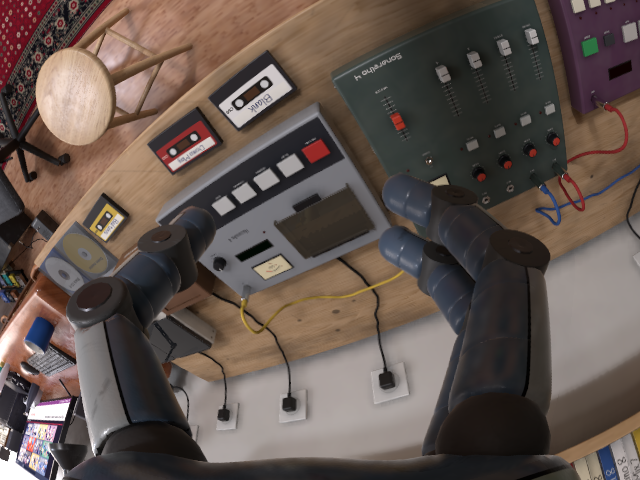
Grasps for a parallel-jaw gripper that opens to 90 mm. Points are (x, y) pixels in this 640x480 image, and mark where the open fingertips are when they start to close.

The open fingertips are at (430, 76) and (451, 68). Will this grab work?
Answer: Yes

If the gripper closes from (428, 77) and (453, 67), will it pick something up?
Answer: Yes

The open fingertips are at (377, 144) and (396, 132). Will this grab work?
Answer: No

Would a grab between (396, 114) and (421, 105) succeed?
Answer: No

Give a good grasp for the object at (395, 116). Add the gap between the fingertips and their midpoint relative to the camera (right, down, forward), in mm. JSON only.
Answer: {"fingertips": [[384, 125], [409, 114]], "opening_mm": 33, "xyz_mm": [93, -144, 366]}

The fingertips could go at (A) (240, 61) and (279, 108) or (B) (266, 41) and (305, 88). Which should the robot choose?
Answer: A

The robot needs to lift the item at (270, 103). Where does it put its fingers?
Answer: [[235, 65], [269, 114]]

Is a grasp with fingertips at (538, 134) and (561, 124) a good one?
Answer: No

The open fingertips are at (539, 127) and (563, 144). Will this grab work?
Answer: Yes

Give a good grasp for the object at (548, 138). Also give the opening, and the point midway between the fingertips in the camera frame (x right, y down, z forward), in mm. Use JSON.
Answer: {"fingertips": [[545, 149], [558, 125]], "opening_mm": 42, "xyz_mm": [335, -148, 372]}

